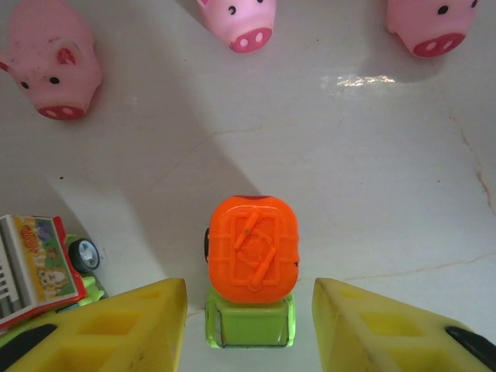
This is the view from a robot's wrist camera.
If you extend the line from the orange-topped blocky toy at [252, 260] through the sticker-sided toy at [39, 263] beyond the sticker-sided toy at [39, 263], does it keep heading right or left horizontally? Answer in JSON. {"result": "left"}
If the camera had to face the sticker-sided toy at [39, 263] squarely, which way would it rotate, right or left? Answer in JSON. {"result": "left"}
